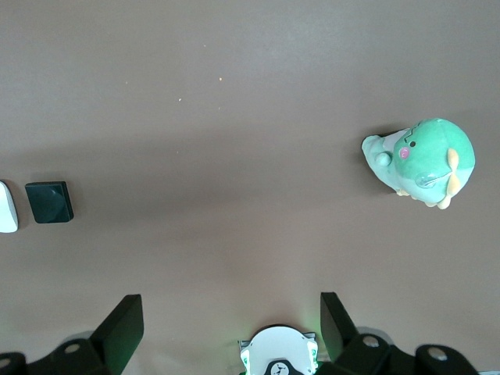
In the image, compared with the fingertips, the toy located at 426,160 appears higher.
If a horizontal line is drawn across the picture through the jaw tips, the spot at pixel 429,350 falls below it.
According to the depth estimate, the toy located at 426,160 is 0.416 meters from the camera.
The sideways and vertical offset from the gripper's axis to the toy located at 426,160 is 0.255 meters right and 0.069 meters up.
